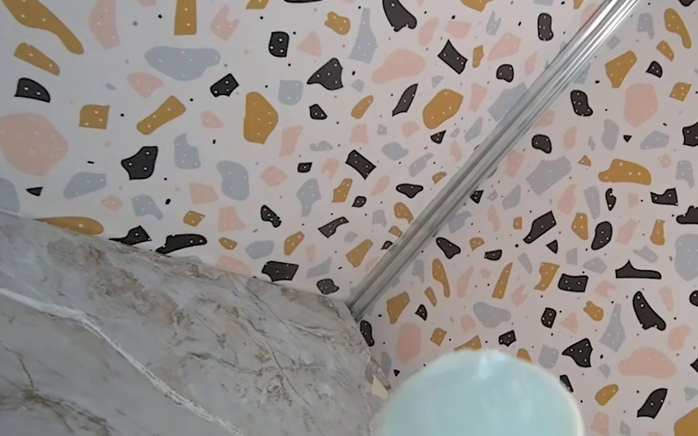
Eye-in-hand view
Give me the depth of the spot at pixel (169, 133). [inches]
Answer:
About 26.1 in.
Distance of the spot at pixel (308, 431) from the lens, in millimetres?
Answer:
About 630 mm.
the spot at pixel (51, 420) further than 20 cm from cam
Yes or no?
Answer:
Yes.
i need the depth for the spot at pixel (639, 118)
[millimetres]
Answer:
About 738 mm.
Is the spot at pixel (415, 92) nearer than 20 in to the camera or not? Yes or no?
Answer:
No.
